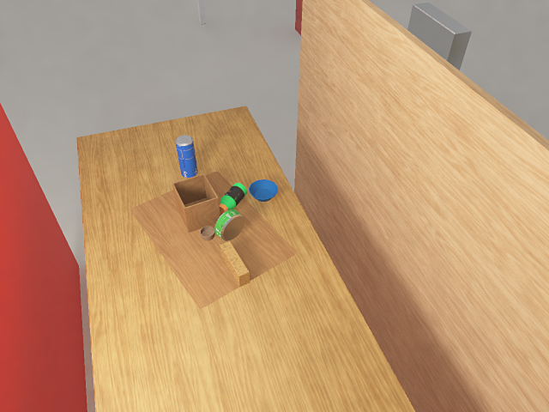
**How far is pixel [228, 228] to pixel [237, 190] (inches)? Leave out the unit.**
6.4

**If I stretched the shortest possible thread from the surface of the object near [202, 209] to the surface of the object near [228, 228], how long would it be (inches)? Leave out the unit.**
1.7

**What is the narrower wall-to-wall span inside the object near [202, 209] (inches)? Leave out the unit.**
3.5

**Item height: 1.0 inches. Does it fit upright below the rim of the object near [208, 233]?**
no

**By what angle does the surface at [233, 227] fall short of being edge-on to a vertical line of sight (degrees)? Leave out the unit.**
0

